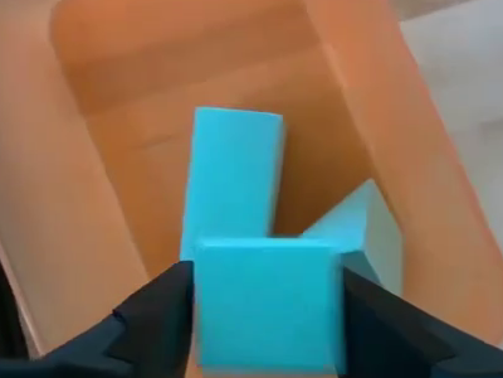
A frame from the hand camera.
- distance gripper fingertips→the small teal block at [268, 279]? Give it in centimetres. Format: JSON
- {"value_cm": 2.6}
